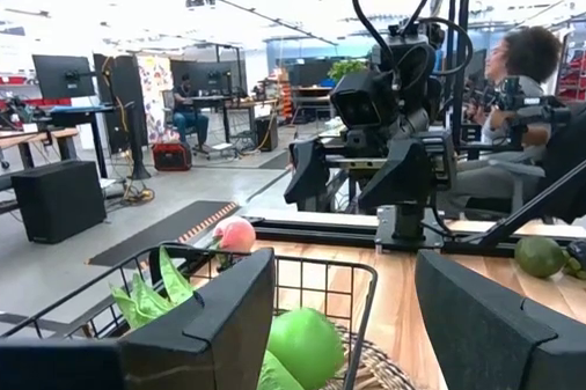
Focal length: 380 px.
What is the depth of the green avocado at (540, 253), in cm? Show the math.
True size ≈ 6.9 cm
Opposite edges: (524, 270), (554, 241)
Size in the image = √((554 − 524)² + (270 − 241)²) = 42 px
Distance = focal length × true size / size in the image = 380 × 6.9 / 42 = 62.4 cm
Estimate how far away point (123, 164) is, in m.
4.97
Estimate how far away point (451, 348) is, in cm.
8.4
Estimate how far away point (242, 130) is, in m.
6.08
